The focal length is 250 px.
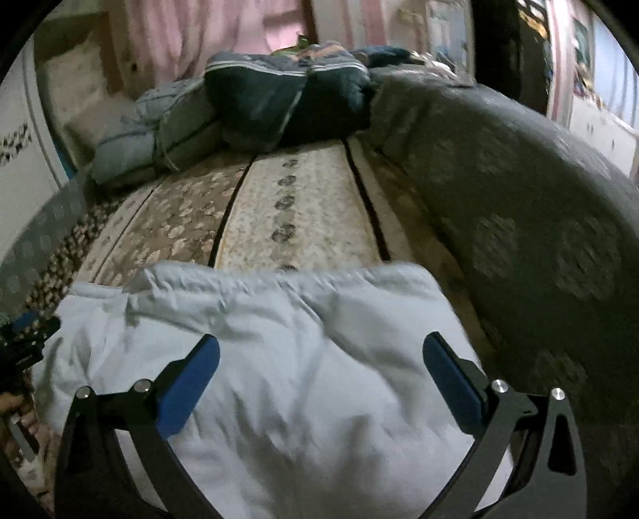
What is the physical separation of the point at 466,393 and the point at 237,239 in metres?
0.451

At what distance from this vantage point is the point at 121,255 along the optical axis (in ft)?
1.648

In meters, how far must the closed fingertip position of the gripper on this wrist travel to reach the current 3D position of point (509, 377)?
0.220

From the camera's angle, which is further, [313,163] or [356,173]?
[313,163]

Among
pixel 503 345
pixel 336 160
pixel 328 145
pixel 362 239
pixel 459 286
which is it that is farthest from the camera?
pixel 328 145

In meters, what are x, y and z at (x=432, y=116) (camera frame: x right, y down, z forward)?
(0.201, -0.264, 0.353)

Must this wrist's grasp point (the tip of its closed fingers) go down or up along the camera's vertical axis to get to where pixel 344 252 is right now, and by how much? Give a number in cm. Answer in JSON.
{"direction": "up", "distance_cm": 5.2}

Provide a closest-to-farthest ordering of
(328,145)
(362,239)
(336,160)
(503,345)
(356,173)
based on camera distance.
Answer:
(503,345)
(362,239)
(356,173)
(336,160)
(328,145)

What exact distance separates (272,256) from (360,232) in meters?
0.153

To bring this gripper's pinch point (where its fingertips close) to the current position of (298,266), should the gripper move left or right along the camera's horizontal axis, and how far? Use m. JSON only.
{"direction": "left", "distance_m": 0.036}

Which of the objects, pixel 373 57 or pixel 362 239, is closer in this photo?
pixel 362 239

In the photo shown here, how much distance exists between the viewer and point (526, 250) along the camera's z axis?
0.612 feet

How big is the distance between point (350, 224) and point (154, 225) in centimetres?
51.8

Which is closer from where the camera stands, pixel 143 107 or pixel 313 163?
pixel 313 163

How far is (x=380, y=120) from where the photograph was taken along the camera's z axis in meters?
0.581

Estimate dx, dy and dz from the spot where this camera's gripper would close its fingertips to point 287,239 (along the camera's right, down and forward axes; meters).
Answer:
(-0.060, -0.078, 0.303)

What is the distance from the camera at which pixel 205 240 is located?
18.33 inches

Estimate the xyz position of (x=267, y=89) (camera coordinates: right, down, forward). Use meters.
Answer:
(-0.168, -0.546, 0.622)

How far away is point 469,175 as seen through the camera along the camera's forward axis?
0.910 ft

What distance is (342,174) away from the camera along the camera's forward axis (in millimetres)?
554

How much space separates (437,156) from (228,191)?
19.81 inches

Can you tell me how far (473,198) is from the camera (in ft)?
0.896

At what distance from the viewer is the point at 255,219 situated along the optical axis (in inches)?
19.35

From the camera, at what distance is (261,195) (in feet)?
1.830

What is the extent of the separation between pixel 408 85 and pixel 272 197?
416mm

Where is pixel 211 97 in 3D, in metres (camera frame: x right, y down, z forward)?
(-0.386, -0.586, 0.663)

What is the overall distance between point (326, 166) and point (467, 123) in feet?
1.270
